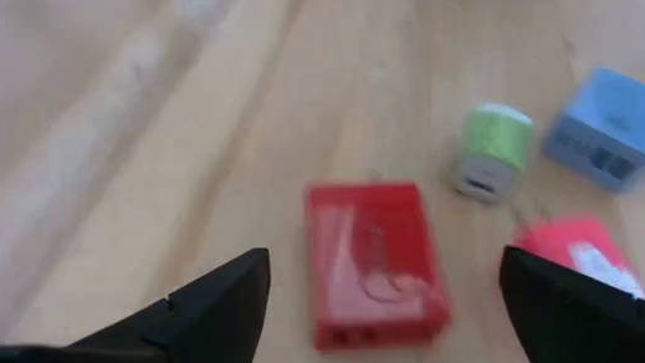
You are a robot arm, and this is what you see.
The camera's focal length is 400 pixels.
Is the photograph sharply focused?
No, the image is blurry, and fine details are difficult to make out.
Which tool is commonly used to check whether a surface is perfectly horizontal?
A spirit level
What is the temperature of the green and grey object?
The temperature of that object cannot be determined from a photograph.
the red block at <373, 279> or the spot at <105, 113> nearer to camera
the red block at <373, 279>
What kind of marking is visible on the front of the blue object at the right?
Dark, blurred marks
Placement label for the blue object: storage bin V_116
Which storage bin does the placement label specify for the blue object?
The label specifies storage bin V_116.
